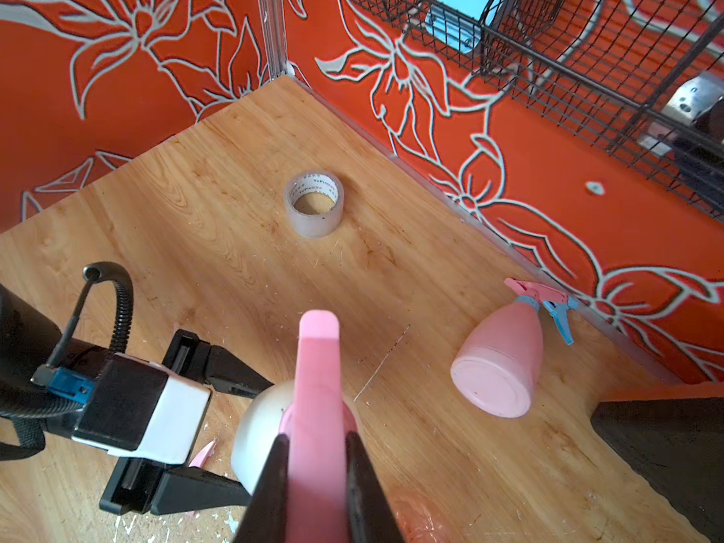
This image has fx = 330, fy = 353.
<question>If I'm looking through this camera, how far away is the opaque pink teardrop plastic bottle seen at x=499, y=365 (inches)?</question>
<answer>Approx. 14.4 inches.</answer>
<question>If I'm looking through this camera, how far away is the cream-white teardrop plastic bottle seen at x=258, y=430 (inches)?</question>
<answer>Approx. 6.9 inches.</answer>
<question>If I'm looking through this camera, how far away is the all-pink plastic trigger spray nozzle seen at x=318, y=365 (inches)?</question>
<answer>Approx. 3.5 inches.</answer>
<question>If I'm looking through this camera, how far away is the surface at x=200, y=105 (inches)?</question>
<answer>Approx. 25.5 inches.</answer>
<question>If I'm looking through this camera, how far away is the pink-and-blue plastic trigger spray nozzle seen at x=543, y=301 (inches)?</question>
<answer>Approx. 19.2 inches.</answer>
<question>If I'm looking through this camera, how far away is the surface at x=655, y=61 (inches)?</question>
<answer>Approx. 12.8 inches.</answer>
